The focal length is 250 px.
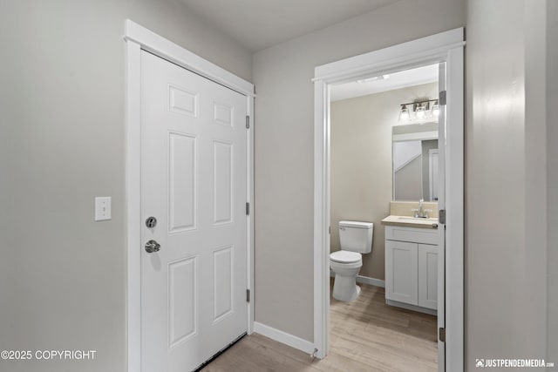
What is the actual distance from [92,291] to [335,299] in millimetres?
2394

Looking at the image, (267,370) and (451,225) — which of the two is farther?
(267,370)

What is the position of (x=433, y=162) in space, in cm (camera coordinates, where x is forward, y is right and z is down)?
(302, 186, -28)

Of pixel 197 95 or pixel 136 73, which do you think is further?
pixel 197 95

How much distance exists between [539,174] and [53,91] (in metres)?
1.63

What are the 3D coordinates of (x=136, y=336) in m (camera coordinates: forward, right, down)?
(1.39, -0.79, 0.83)

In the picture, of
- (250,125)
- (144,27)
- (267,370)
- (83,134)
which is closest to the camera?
(83,134)

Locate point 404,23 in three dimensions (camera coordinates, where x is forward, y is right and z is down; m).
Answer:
(1.64, 0.82, -1.05)

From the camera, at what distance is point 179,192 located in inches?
64.9

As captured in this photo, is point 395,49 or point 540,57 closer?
point 540,57

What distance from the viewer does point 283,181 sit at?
83.3 inches

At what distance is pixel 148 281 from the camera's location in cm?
147

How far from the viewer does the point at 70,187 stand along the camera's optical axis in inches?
45.8

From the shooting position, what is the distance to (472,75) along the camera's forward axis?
1192mm

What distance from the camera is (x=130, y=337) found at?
1.36 m

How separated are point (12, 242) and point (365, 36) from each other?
7.36ft

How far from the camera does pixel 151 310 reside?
1.48 m

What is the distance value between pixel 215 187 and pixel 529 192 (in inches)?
68.6

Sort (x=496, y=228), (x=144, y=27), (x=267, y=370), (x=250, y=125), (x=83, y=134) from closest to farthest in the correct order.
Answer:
(x=496, y=228)
(x=83, y=134)
(x=144, y=27)
(x=267, y=370)
(x=250, y=125)

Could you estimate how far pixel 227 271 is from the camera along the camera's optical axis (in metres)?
2.03

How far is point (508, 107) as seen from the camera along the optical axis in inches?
21.0

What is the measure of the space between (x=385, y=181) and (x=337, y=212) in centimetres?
78

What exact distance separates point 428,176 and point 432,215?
1.55 ft
